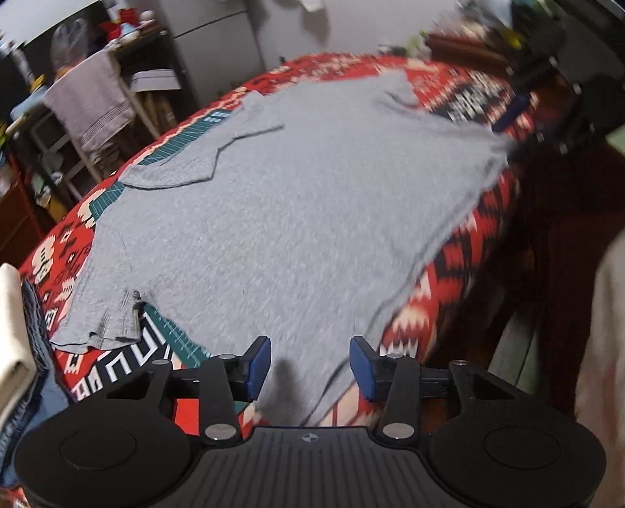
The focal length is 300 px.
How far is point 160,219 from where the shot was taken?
12.62 inches

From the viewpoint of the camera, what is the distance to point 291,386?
178 millimetres

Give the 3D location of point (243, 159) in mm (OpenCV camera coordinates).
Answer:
(-85, -119, 360)

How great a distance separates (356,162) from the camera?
30.8 cm

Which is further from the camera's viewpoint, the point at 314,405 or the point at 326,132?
the point at 326,132

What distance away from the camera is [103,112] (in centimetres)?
91.2

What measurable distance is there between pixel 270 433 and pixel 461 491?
0.043 metres

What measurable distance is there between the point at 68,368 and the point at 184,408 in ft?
0.539

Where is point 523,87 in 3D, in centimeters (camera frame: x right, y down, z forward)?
(20.3, -16.5, 20.6)

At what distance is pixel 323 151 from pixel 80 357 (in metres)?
0.345

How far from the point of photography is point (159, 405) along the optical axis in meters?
0.065

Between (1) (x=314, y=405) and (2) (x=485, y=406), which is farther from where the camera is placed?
(1) (x=314, y=405)

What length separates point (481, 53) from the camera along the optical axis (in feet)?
2.109

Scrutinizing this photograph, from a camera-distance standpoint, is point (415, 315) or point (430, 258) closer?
point (415, 315)

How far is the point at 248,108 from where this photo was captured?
0.445 m

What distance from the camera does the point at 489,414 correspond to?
0.057 meters

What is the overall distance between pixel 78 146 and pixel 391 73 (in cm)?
124.2
